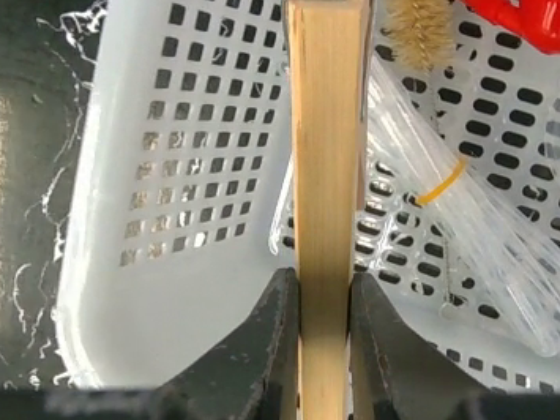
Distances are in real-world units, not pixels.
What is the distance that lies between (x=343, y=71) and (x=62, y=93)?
0.790ft

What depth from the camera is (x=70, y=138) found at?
1.040 ft

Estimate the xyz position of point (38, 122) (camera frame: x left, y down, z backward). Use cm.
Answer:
(12.1, -4.4, -32.1)

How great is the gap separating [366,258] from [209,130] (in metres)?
0.097

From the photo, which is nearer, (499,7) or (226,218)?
(499,7)

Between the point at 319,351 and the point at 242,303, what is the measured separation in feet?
0.406

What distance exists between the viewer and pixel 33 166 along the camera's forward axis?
1.071 feet

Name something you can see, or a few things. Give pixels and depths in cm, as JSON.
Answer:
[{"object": "wooden clamp", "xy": [327, 133], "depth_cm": 11.4}, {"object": "basket", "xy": [185, 101], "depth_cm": 21.4}]

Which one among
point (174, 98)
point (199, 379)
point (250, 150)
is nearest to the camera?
point (199, 379)

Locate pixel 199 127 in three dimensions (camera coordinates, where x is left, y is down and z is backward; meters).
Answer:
(0.029, -0.030, -0.224)

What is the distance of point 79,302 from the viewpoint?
0.209 meters

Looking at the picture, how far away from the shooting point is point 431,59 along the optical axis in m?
0.253

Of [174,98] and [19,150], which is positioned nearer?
[174,98]

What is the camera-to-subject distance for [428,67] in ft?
0.838

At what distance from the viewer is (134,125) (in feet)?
0.647

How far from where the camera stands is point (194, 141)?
0.741ft

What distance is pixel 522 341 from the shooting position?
0.882ft

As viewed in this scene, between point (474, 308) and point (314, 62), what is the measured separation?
197 millimetres
